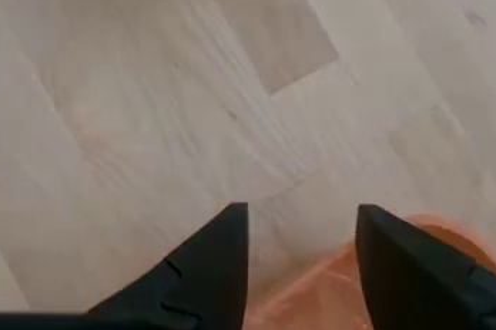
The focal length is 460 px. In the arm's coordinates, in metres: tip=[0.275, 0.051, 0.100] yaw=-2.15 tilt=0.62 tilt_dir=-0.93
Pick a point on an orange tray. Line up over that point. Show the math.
Orange tray: pixel (338, 309)
Spot straight below the gripper: (226, 228)
Gap right in the picture ~ 0.056 m
Gap up in the picture ~ -0.038 m
Picture right, in the arm's axes = (cos(yaw), sin(yaw)) = (cos(-2.15), sin(-2.15)) = (-0.547, -0.837)
Picture up, in the arm's axes = (-sin(yaw), cos(yaw)) = (0.837, -0.547)
Move = gap right * picture right + gap up * picture up = 0.056 * (-0.547, -0.837) + (-0.038) * (0.837, -0.547) = (-0.062, -0.026) m
Target = tip + move = (0.275, 0.051) + (-0.062, -0.026) = (0.213, 0.025) m
Length of the move = sqrt((-0.062)**2 + (-0.026)**2) = 0.067 m
Already lined up (within 0.02 m)? 0.067 >= 0.02, so no
